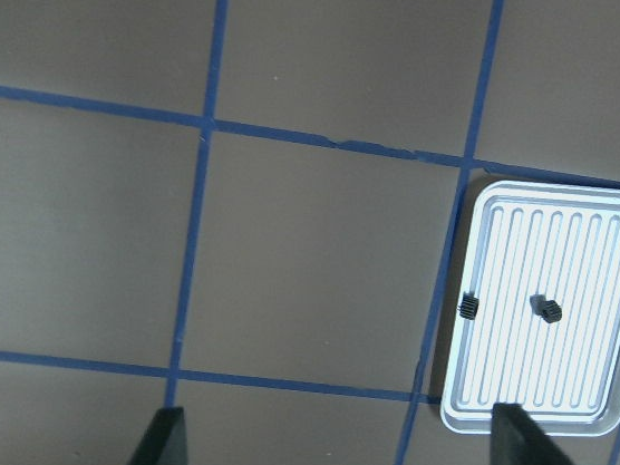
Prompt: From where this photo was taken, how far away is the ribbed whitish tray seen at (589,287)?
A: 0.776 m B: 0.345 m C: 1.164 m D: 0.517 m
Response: D: 0.517 m

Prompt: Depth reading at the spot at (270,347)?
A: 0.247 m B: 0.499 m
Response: B: 0.499 m

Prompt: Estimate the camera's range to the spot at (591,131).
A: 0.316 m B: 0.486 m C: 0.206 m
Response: B: 0.486 m

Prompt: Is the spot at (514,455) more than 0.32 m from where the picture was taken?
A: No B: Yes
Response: A: No

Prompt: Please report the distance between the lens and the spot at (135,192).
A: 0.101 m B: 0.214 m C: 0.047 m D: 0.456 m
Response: D: 0.456 m

